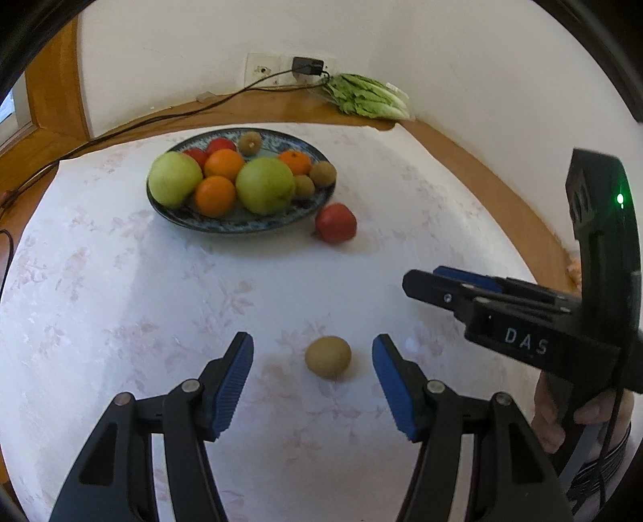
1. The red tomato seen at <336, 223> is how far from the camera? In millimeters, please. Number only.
176
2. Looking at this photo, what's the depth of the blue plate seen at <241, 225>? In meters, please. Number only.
0.177
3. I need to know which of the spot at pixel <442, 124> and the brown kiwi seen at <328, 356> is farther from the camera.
spot at pixel <442, 124>
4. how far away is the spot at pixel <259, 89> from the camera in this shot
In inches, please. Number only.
16.6
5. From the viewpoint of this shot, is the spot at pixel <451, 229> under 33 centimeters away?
Yes
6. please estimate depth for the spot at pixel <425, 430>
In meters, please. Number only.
0.058
